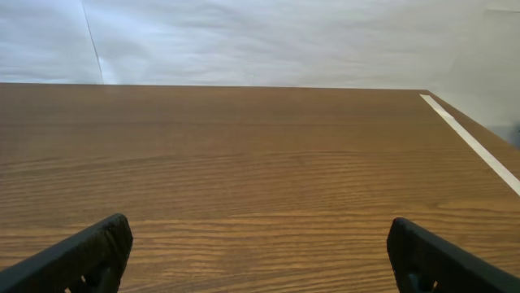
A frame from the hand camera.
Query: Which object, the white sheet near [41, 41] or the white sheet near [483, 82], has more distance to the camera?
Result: the white sheet near [483, 82]
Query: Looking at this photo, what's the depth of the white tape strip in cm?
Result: ~41.1cm
